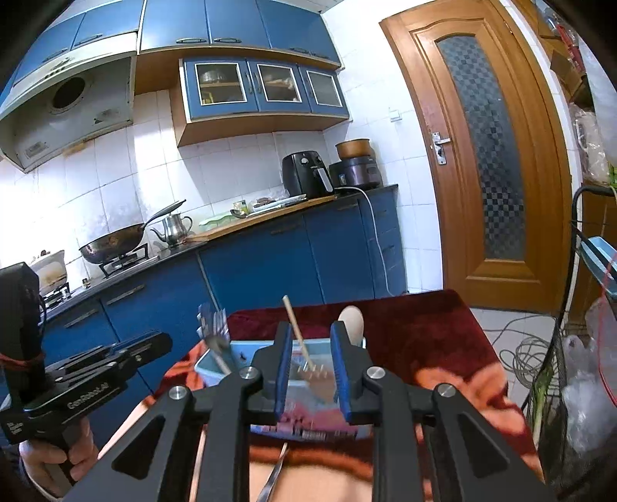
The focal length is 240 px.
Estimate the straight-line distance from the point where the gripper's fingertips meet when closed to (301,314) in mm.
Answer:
397

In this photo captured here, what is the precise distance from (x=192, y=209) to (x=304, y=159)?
65.7 cm

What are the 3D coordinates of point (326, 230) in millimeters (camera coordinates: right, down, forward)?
(77, -171, 1072)

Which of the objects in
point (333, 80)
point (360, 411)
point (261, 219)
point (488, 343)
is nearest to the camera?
point (360, 411)

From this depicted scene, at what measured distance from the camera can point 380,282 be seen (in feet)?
4.57

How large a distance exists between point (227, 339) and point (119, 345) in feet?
0.49

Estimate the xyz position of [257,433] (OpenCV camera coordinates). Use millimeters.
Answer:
(-67, 210, 244)

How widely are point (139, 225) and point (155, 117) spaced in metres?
0.72

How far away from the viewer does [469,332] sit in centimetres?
30.9

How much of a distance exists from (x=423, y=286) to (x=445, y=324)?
1310 millimetres

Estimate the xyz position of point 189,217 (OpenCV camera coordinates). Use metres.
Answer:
(-0.613, -0.262, 1.090)

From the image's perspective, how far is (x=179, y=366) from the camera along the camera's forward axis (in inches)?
15.93

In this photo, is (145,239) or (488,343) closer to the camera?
(488,343)

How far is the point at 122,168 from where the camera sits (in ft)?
2.79

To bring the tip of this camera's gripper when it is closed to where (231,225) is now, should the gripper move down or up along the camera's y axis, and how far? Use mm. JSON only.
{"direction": "up", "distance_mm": 190}

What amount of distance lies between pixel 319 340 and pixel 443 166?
48.31 inches

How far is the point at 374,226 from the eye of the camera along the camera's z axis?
4.226ft

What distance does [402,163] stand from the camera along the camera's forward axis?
129.9cm

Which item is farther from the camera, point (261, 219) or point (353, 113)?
point (353, 113)

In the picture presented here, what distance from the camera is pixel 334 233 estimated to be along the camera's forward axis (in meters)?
1.11

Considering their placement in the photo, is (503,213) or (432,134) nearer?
(503,213)

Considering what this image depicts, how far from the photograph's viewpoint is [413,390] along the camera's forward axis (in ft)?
0.22

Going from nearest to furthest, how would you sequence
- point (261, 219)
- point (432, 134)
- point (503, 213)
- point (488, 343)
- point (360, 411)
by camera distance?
1. point (360, 411)
2. point (488, 343)
3. point (261, 219)
4. point (503, 213)
5. point (432, 134)

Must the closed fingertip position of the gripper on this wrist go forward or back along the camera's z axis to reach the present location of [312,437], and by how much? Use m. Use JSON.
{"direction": "forward", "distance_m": 0.090}

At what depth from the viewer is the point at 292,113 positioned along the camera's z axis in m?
1.11

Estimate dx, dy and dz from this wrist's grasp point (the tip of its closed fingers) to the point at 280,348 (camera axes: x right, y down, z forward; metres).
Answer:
(-0.014, -0.001, -0.029)

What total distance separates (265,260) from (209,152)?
78.8 cm
